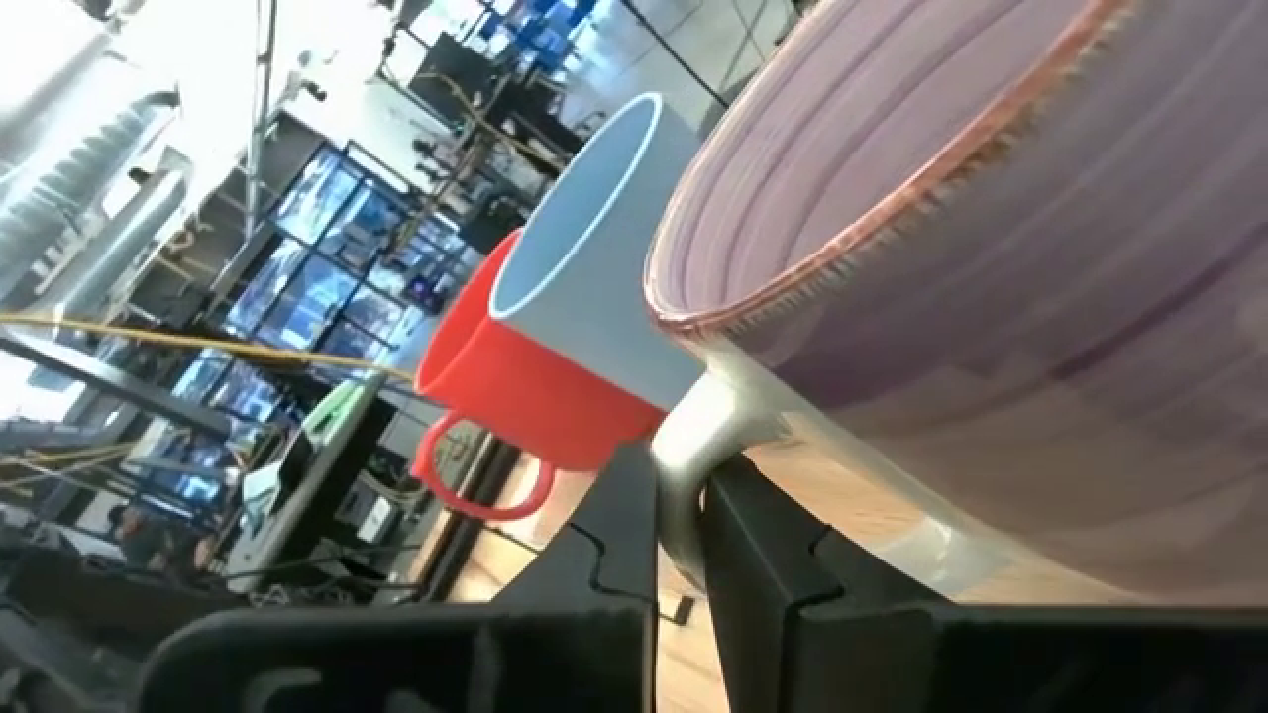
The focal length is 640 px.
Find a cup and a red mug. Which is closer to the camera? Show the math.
Cup: at (565, 300), depth ≈ 16.9 cm
Red mug: at (508, 387), depth ≈ 26.3 cm
Comparison: 16.9 < 26.3
Answer: cup
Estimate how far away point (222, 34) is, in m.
4.173
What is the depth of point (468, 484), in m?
0.842
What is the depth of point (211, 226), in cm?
469.0
